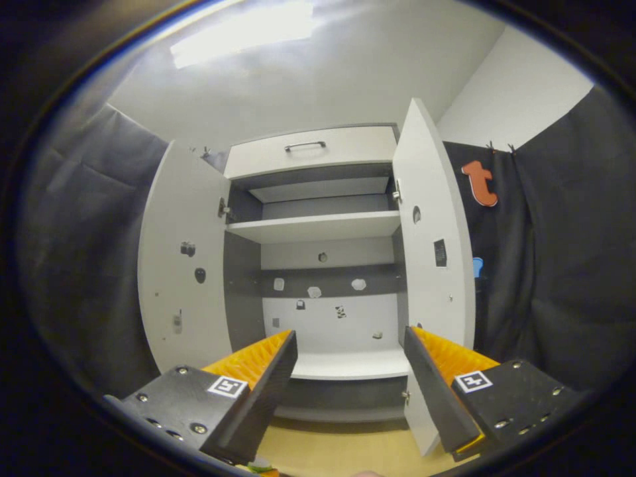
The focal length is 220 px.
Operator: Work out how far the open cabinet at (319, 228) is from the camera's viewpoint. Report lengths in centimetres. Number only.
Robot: 58.4
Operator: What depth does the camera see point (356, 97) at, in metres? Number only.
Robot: 1.589
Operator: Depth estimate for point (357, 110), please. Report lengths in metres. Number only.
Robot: 1.778
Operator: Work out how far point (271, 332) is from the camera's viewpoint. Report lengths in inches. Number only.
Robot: 28.7
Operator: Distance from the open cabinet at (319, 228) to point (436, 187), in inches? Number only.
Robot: 14.7
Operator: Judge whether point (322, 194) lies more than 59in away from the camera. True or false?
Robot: False
